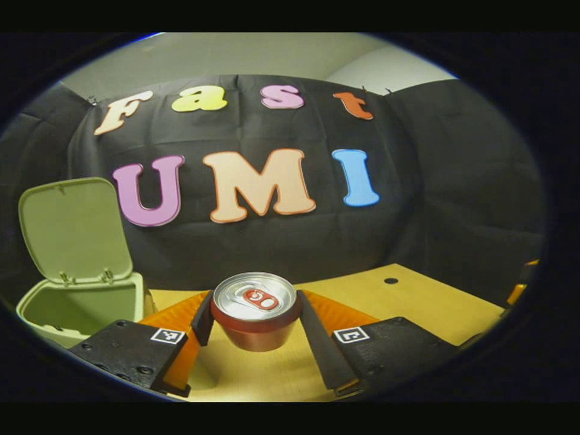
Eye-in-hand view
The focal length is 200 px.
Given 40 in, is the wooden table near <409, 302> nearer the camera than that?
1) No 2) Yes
2)
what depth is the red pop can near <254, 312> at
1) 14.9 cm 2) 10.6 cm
2)
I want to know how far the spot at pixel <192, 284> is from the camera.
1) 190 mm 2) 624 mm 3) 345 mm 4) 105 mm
2)
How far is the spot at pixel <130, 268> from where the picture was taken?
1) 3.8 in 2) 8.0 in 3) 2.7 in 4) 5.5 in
2)
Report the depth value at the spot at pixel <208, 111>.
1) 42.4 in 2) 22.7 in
2)
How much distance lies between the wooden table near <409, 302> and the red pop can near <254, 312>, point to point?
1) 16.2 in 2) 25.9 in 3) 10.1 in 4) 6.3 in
2)
